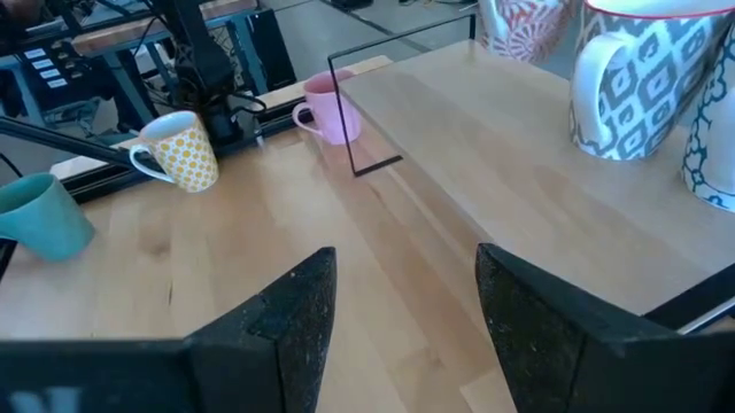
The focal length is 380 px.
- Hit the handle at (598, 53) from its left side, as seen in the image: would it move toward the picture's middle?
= no
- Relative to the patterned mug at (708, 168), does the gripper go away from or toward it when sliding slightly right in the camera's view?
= toward
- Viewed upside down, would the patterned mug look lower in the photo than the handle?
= no
